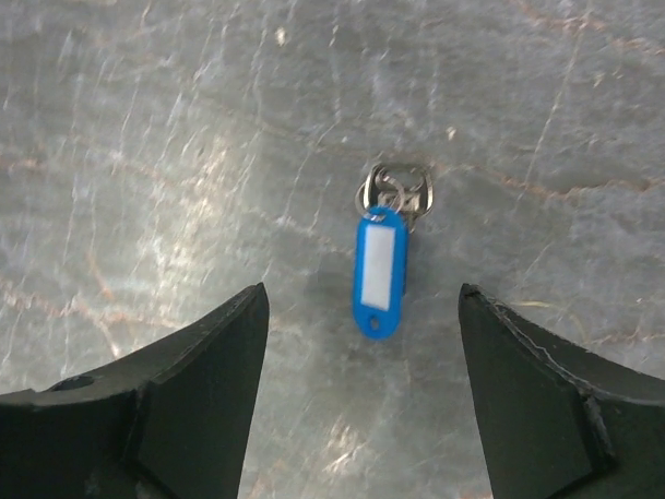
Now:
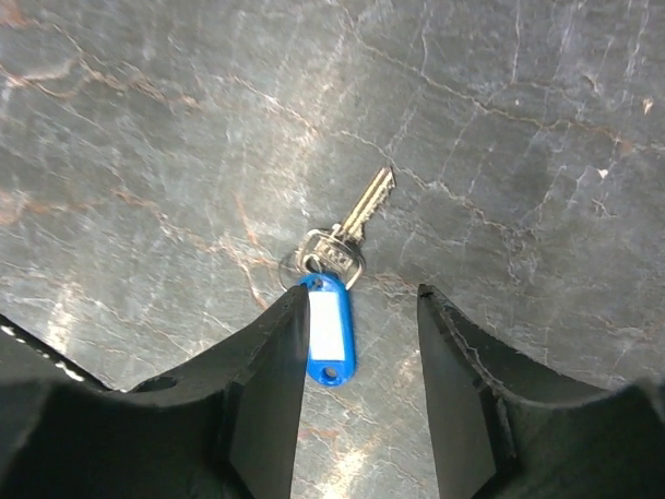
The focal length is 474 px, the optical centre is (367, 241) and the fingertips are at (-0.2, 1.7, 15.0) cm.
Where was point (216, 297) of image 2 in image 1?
[72, 363]
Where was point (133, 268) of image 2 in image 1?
out of view
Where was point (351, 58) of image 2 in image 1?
[190, 112]
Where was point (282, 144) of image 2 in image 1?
[131, 197]
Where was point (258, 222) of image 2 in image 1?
[112, 277]
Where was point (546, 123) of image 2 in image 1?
[372, 155]
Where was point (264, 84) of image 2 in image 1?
[108, 142]
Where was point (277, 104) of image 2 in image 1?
[123, 159]
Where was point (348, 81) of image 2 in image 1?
[190, 133]
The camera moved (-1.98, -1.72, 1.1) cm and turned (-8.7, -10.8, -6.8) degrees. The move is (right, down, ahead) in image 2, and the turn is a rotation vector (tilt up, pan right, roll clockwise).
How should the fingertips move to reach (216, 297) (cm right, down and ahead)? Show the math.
Same point in image 1: (72, 363)
Lens distortion: small
Without the rotation = (72, 363) rotated by (8.7, 10.8, 6.8) degrees = (182, 254)
Shift in y = 254 - 297 = -43 px
Pixels from centre = 254 - 241 = 13 px
Depth = (focal length * move down - pixels from centre * move ahead) / shift = (474 * (-1.72) - 13 * 1.1) / (-43) = (-815.28 - 14.3) / (-43) = -829.58 / (-43) = 19.3 cm
Right of the camera = (x - centre x) * depth / focal length = (216 - 367) * 19.3 / 474 = -6.1 cm
Down from the camera = (y - centre y) * depth / focal length = (297 - 241) * 19.3 / 474 = 2.3 cm
Offset = (right, down, depth) - fingertips = (-6.1, 2.3, 19.3) - (-0.2, 1.7, 15.0) = (-5.9, 0.6, 4.3) cm
Would the fingertips close on that exact spot? no
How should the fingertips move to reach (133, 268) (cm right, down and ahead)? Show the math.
Same point in image 1: out of view, so can't triangulate
Depth: about 20.6 cm
Right of the camera = (x - centre x) * depth / focal length = (133 - 367) * 20.6 / 474 = -10.2 cm
Down from the camera = (y - centre y) * depth / focal length = (268 - 241) * 20.6 / 474 = 1.2 cm
Offset = (right, down, depth) - fingertips = (-10.2, 1.2, 20.6) - (-0.2, 1.7, 15.0) = (-10.0, -0.5, 5.6) cm
Would the fingertips close on that exact spot? no
